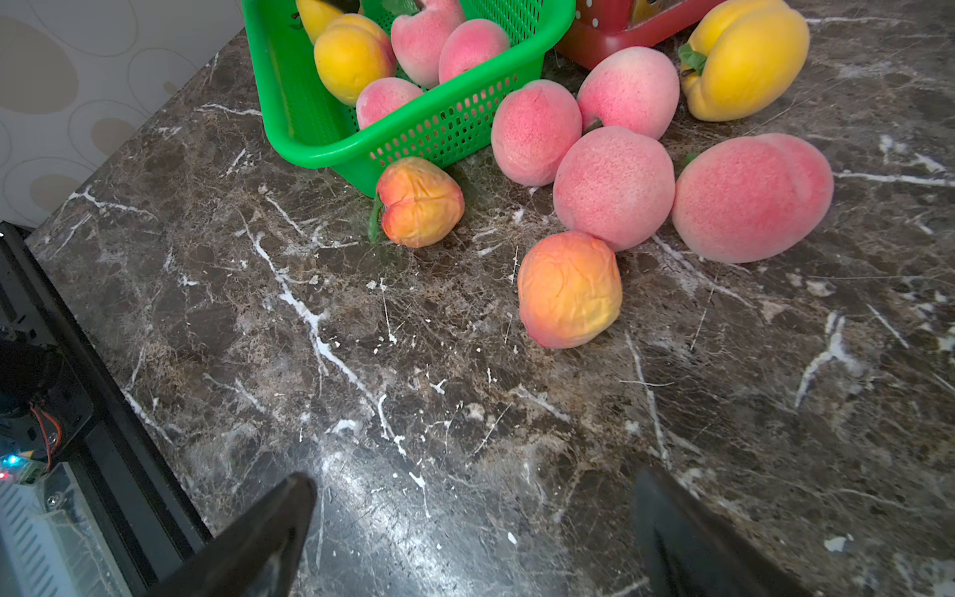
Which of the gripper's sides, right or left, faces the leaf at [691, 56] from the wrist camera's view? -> Right.
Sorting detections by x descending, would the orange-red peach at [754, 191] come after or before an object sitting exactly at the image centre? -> Before.
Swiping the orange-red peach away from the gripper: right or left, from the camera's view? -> Right.
